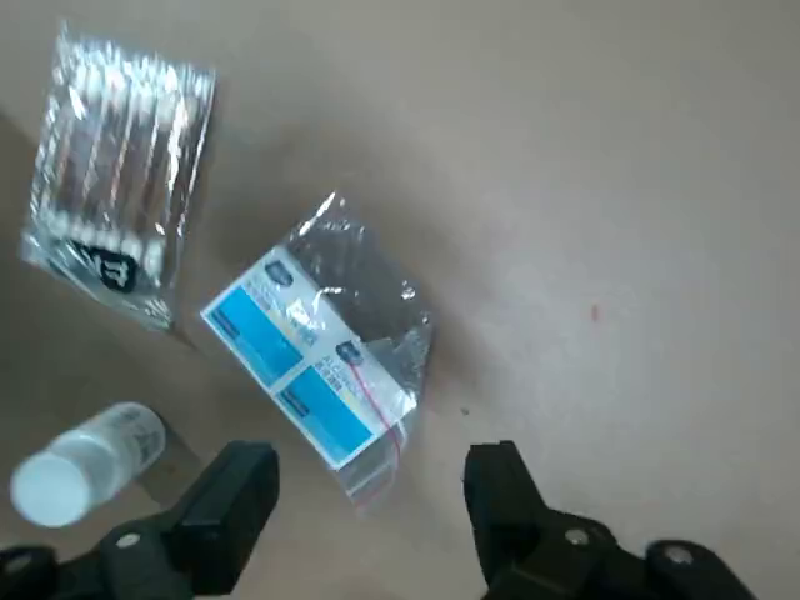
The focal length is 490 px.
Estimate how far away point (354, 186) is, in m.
0.24
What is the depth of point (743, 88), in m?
0.23
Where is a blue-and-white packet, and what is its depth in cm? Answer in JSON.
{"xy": [329, 355], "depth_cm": 24.6}
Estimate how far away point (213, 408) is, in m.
0.25
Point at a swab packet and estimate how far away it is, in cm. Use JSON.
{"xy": [118, 169], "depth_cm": 23.5}
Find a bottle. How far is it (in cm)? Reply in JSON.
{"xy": [81, 465], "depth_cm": 19.4}
